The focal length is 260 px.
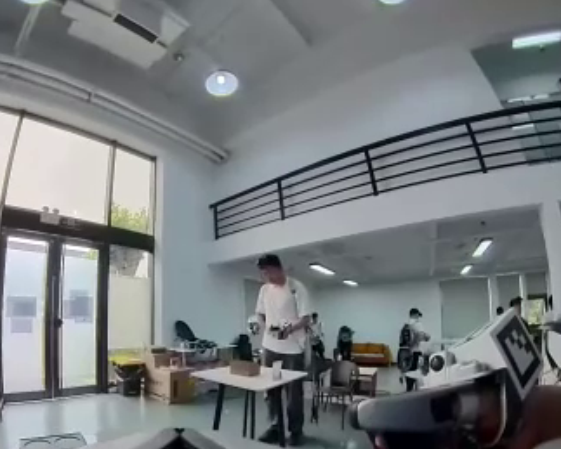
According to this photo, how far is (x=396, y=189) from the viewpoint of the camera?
381.8 cm

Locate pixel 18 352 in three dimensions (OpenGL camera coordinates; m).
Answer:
(-3.282, -1.514, -1.920)

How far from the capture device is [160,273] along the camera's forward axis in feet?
13.503

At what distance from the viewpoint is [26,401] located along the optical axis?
1.748 metres

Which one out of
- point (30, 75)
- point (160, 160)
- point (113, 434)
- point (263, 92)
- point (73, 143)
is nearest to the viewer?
point (113, 434)

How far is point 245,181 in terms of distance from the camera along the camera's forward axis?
17.968 ft

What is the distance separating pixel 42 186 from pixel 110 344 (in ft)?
9.113

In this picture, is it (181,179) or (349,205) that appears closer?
(349,205)

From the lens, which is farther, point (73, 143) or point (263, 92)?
point (263, 92)

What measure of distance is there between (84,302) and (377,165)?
16.200ft

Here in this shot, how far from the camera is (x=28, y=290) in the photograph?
2.333 m

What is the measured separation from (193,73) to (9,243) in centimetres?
452.0

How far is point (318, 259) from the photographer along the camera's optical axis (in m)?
5.610

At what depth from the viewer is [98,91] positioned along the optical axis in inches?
139.06

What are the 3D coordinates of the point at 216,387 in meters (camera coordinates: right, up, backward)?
(-0.927, -2.726, -3.765)

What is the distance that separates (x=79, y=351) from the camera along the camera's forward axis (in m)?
2.686

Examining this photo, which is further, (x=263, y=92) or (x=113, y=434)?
(x=263, y=92)

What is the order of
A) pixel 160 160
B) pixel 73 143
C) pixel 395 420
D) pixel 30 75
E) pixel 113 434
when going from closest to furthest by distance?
pixel 395 420, pixel 113 434, pixel 30 75, pixel 73 143, pixel 160 160

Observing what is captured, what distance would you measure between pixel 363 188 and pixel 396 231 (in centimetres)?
84.9

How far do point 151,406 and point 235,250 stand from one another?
10.132ft

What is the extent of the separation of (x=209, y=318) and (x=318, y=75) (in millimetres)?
5144

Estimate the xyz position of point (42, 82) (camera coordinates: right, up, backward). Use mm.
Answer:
(-3230, 2498, -2855)

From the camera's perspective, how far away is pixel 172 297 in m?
4.189
